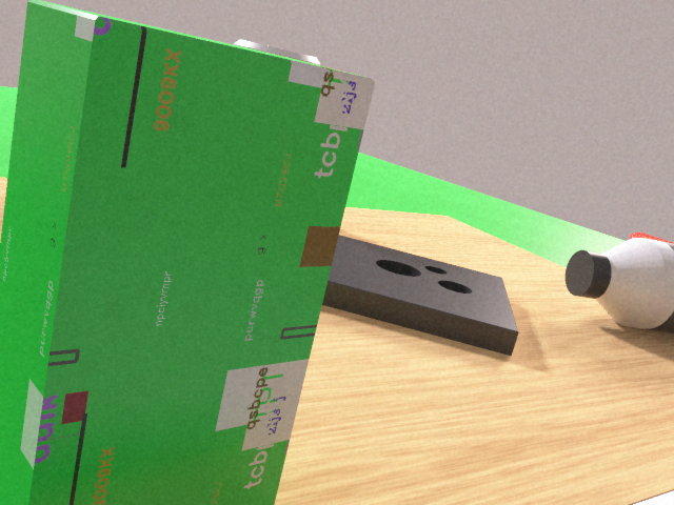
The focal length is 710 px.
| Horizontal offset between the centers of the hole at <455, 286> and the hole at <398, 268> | 1.4 in |
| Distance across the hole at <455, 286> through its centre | 0.8 in |
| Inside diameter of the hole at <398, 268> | 1.1 in |
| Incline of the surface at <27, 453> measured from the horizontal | 90° |
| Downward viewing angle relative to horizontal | 15° |
